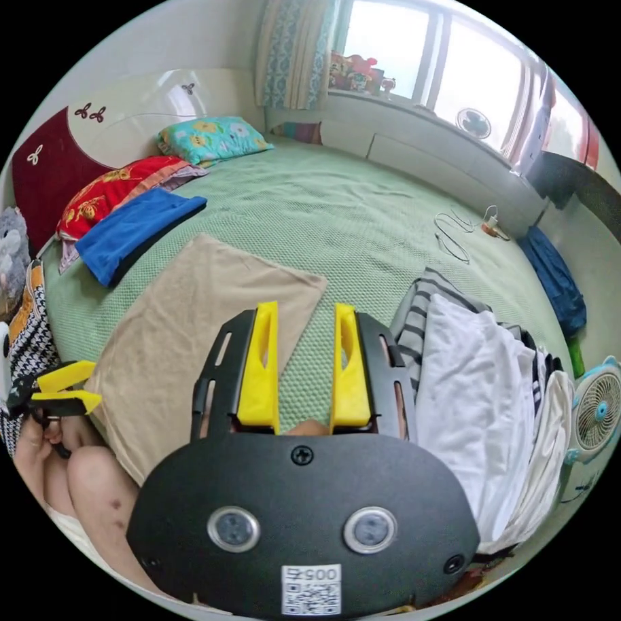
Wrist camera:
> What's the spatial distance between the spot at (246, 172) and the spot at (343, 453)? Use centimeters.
roughly 75.9 cm
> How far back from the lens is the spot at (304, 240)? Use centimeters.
roughly 32.9 cm
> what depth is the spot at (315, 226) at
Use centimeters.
roughly 35.7 cm
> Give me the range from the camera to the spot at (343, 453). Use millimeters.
roughly 45 mm
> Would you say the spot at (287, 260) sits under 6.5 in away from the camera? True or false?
false
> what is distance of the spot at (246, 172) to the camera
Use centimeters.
roughly 54.3 cm
